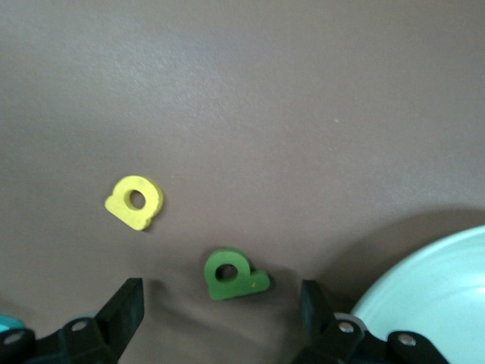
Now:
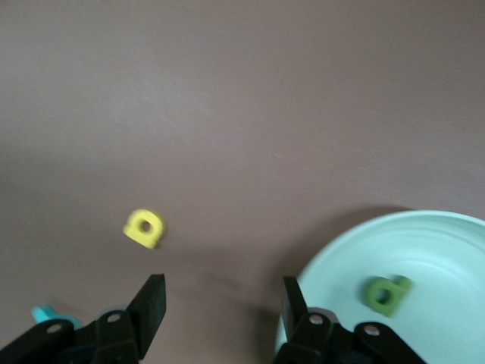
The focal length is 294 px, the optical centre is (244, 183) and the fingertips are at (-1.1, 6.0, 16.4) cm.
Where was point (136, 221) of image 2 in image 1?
[125, 192]
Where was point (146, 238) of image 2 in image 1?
[136, 216]
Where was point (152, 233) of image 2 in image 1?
[145, 211]
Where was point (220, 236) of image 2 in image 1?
[241, 225]
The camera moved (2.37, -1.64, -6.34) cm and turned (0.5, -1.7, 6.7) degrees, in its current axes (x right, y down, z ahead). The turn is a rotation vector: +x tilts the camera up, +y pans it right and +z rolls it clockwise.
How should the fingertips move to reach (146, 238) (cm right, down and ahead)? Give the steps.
In image 1: (136, 216)
Lens distortion: small
Corrected for the turn = (136, 216) rotated by (-0.5, 1.7, -6.7) degrees = (150, 230)
Disparity in y = 230 - 238 = -8 px, too small to triangulate
Depth ≈ 22.2 cm
Right of the camera = (x - centre x) × depth / focal length = (146 - 244) × 22.2 / 294 = -7.4 cm
Down from the camera = (y - centre y) × depth / focal length = (238 - 183) × 22.2 / 294 = 4.2 cm
From the fingertips = (right, down, depth) - fingertips = (-7.4, 4.2, 22.2) - (-1.1, 6.0, 16.4) = (-6.3, -1.8, 5.8) cm
Would closing now pinch that exact spot? no
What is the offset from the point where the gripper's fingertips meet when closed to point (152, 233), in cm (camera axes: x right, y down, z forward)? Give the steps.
In image 1: (145, 211)
Lens distortion: small
Corrected for the turn = (145, 211) rotated by (-0.5, 1.7, -6.7) degrees = (159, 224)
Disparity in y = 224 - 233 = -9 px, too small to triangulate
Depth ≈ 22.2 cm
Right of the camera = (x - centre x) × depth / focal length = (152 - 244) × 22.2 / 294 = -6.9 cm
Down from the camera = (y - centre y) × depth / focal length = (233 - 183) × 22.2 / 294 = 3.8 cm
From the fingertips = (right, down, depth) - fingertips = (-6.9, 3.8, 22.2) - (-1.1, 6.0, 16.4) = (-5.8, -2.2, 5.8) cm
Would closing now pinch that exact spot? no
